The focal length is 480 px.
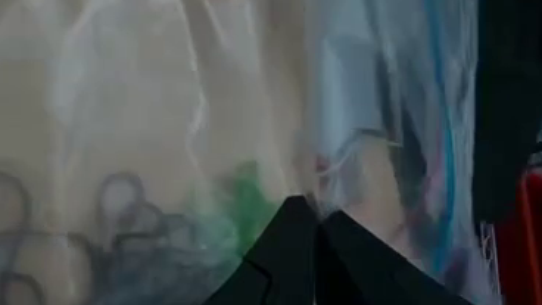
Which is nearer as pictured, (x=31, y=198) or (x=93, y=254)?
(x=31, y=198)

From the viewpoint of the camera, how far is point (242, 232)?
0.354m

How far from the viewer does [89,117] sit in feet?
0.903

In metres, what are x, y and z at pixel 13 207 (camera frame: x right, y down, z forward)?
(-0.126, 0.027, 0.232)

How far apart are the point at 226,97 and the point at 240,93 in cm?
1.9

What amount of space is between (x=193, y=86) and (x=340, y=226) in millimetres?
277

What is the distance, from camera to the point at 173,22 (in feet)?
1.131

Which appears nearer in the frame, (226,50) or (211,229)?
(211,229)

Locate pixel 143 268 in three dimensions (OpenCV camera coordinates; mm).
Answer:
(-75, 68, 282)

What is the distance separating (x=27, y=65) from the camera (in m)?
0.252

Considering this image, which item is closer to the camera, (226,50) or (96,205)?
(96,205)

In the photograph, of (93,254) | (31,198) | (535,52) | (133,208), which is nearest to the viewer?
(535,52)

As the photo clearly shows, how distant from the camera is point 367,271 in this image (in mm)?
70

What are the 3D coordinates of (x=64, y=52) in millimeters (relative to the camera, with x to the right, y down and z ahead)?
(-120, -58, 271)

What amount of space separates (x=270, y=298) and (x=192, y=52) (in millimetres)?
313

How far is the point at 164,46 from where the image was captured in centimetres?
33.3

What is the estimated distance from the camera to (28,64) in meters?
0.253

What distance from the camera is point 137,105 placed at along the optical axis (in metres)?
0.305

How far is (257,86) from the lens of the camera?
41.0 centimetres

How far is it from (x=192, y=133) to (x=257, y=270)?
0.275 metres

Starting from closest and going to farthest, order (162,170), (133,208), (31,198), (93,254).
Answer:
(31,198) → (93,254) → (133,208) → (162,170)

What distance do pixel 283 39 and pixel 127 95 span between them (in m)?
0.203
